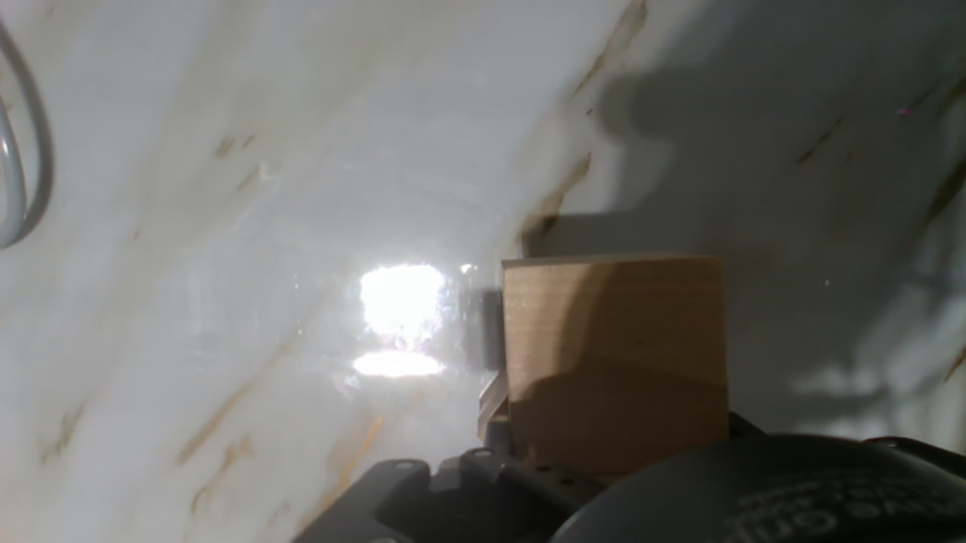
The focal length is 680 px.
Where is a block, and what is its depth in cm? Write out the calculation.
Position in the image: (612, 362)
Edges: (507, 371), (724, 363)
Size in the image = sqrt((724 - 507)**2 + (371 - 363)**2) = 217 px
Actual size ~ 6.0 cm
Distance = focal length * actual size / size in the image = 680 * 6.0 / 217 = 18.8 cm
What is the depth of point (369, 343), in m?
0.305
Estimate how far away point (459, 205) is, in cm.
30.1
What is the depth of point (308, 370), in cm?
30.5
